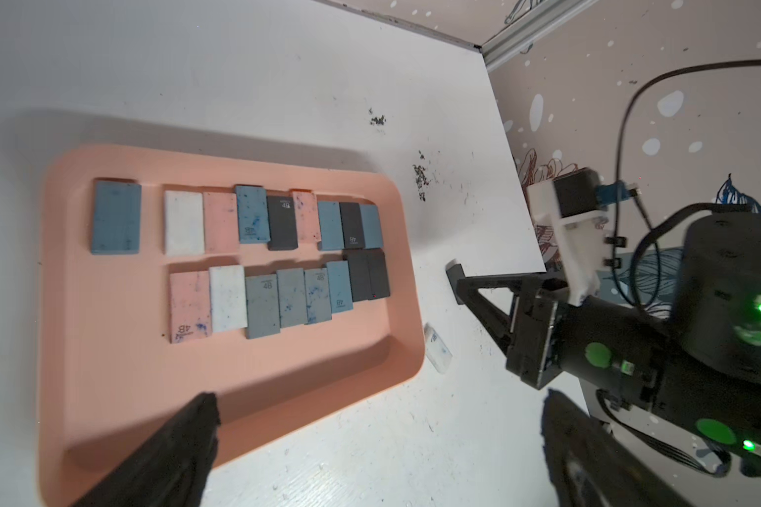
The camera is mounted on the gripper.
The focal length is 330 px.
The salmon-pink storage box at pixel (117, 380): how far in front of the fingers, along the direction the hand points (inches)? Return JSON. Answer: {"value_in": 3.2}
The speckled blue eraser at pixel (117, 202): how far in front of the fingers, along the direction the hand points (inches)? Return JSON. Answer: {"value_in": 5.5}
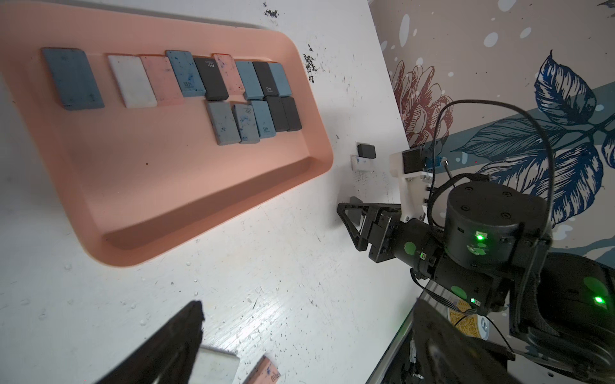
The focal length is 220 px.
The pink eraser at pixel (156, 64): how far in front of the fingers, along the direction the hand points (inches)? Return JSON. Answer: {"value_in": 7.2}
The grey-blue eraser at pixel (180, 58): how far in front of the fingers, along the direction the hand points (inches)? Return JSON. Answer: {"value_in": 8.0}
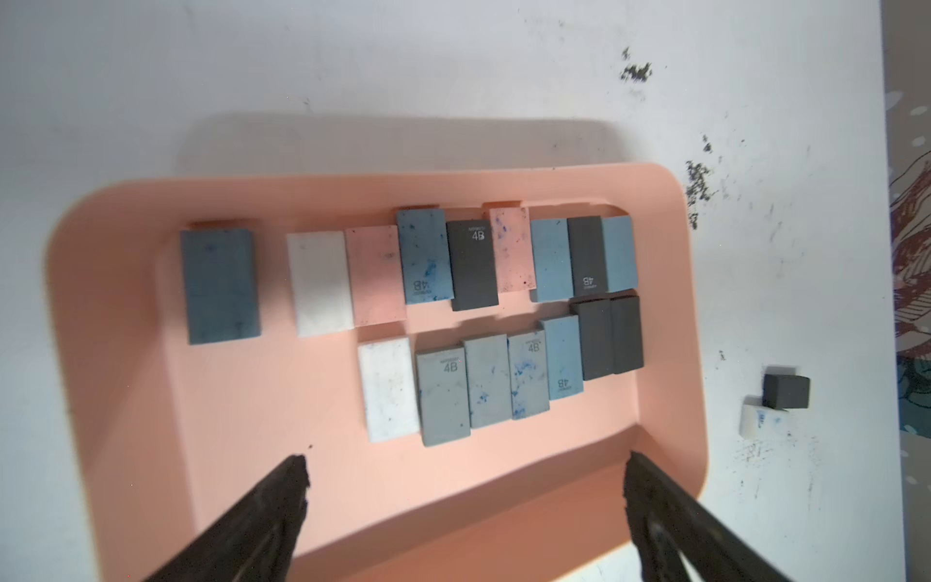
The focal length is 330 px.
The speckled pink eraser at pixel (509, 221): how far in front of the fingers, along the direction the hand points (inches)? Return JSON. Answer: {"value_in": 4.5}
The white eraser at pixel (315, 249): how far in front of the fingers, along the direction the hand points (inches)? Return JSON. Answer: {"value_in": 3.1}
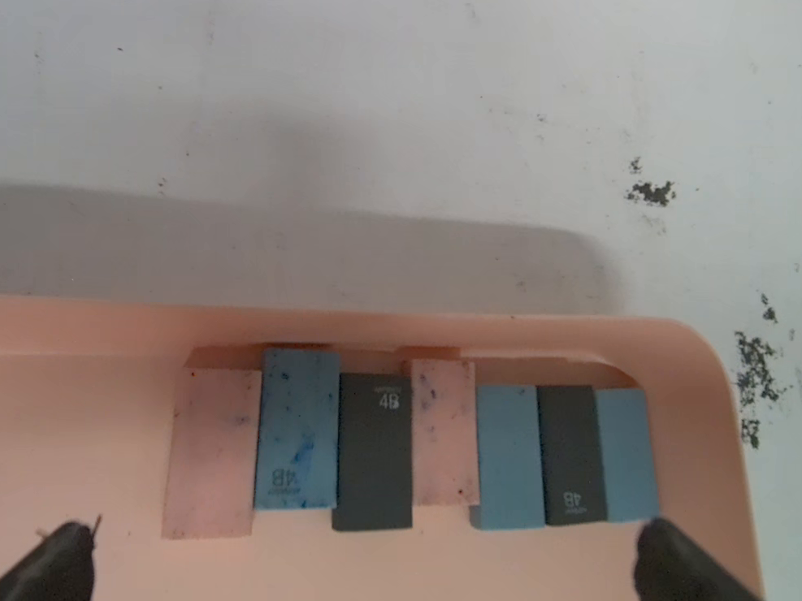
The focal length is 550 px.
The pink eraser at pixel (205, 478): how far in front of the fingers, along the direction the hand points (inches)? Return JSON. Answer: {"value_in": 2.0}
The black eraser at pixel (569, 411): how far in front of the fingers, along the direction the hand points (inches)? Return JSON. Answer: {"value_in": 3.6}
